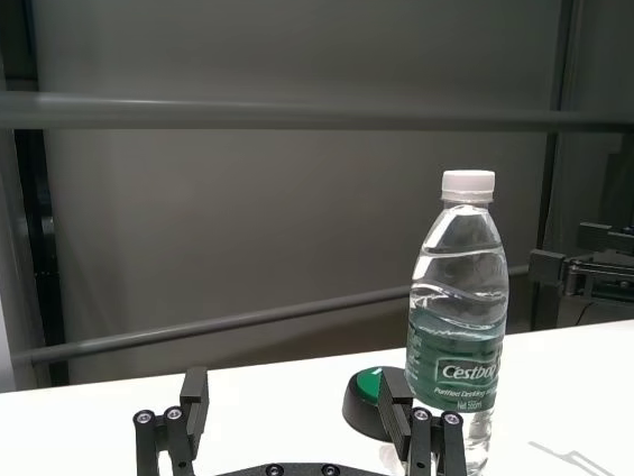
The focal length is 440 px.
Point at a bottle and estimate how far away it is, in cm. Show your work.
Location: (460, 281)
Endpoints: (409, 322), (504, 333)
Apparent span = sqrt((504 - 409)**2 + (333 - 322)**2) = 96 px
Actual span ~ 5.9 cm
Distance from the camera = focal length * actual span / apparent span = 440 * 5.9 / 96 = 27.0 cm
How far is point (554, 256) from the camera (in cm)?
25.4
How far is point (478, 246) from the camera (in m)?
0.27
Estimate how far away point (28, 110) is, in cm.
54.1
